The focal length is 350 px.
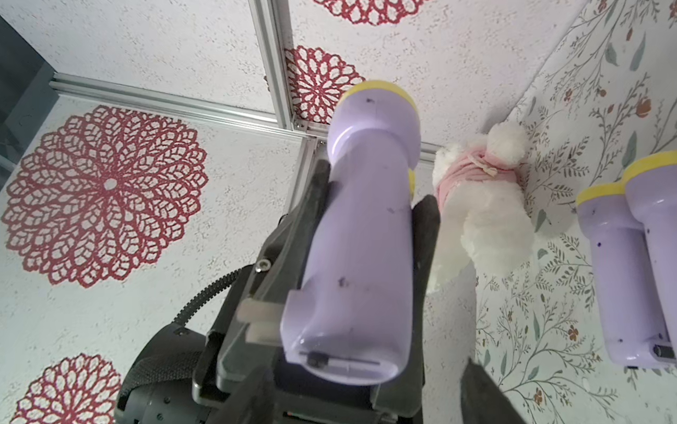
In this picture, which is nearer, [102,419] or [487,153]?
[487,153]

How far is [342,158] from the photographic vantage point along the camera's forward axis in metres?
0.14

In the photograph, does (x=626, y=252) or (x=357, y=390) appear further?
(x=626, y=252)

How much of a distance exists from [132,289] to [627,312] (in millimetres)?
738

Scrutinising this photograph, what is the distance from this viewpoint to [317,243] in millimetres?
119

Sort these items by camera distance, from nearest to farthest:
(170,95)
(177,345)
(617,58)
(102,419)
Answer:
(177,345), (617,58), (102,419), (170,95)

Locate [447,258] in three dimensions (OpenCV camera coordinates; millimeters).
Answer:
(135, 51, 423)

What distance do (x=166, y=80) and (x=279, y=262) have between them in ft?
2.46

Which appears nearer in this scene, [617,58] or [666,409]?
[666,409]

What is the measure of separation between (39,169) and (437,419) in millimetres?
894

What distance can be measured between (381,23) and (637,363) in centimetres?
47.6

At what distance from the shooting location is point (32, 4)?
2.054 feet

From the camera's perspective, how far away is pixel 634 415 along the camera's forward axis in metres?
0.25

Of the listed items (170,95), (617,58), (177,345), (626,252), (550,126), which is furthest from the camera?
(170,95)

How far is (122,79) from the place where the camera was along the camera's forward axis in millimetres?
772

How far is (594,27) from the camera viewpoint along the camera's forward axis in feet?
1.15

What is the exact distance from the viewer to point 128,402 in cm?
21.3

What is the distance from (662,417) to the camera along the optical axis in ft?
0.75

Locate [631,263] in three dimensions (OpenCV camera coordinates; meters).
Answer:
(0.211, 0.034, 0.238)

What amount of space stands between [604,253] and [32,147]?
1.00 meters

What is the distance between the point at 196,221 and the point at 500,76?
621 millimetres

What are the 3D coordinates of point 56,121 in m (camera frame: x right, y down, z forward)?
(-0.606, -0.186, 0.799)

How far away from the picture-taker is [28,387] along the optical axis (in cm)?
63.7
